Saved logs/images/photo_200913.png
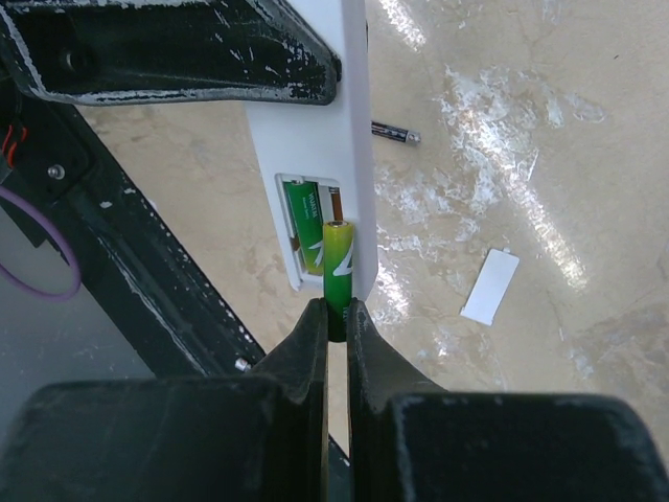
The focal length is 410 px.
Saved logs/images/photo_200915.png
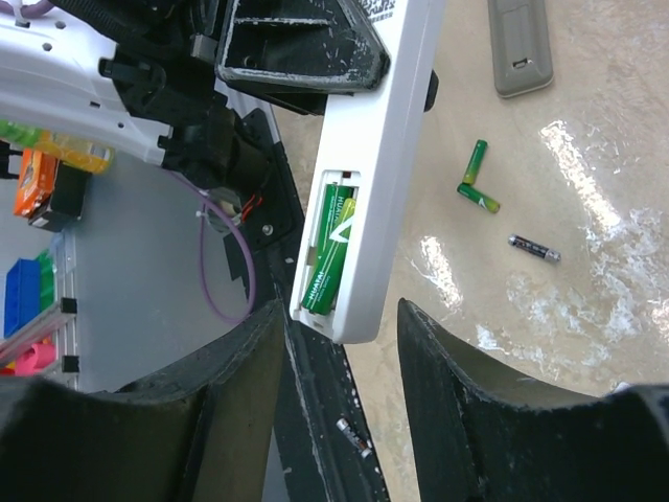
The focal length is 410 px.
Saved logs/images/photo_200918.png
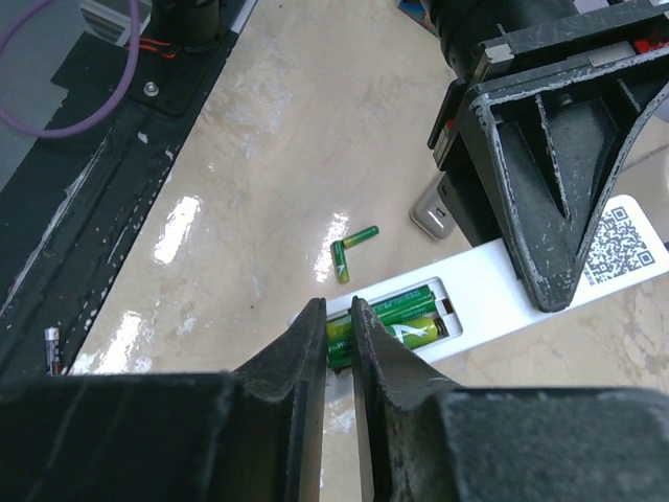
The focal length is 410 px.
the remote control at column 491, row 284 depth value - 15.4 centimetres
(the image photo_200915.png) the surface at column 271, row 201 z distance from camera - 51.6 centimetres
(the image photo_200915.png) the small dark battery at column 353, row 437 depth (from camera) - 39.8 centimetres
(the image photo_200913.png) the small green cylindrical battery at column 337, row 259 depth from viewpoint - 13.3 centimetres
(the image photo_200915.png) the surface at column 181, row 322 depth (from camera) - 57.1 centimetres
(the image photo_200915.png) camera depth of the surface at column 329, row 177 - 15.6 centimetres
